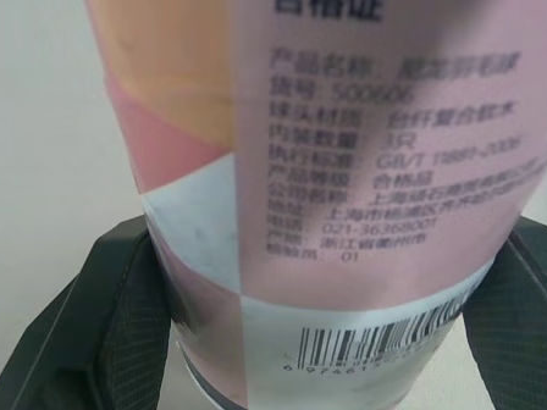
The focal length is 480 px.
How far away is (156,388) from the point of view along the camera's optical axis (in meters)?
0.07

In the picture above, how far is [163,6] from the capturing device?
0.151 ft

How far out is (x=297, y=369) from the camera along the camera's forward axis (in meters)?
0.07

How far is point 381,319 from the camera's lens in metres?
0.06

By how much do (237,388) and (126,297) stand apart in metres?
0.03

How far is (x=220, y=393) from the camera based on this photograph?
0.274 feet

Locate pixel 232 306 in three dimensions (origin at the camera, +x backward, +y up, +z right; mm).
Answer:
(-62, -13, -5)

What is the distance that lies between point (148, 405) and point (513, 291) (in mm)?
56

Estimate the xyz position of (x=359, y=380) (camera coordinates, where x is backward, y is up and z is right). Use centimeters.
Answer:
(-7.1, -2.6, 1.3)

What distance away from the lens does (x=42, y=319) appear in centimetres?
6.3

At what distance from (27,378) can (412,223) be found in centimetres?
4.9

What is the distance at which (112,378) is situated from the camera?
0.197 ft

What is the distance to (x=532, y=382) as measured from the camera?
0.07m

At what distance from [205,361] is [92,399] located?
23 mm

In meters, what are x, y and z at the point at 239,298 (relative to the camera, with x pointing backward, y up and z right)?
(-0.061, -0.012, -0.004)

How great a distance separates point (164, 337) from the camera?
0.255ft

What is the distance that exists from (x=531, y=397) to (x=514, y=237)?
22 mm

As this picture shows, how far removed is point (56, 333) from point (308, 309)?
32 mm
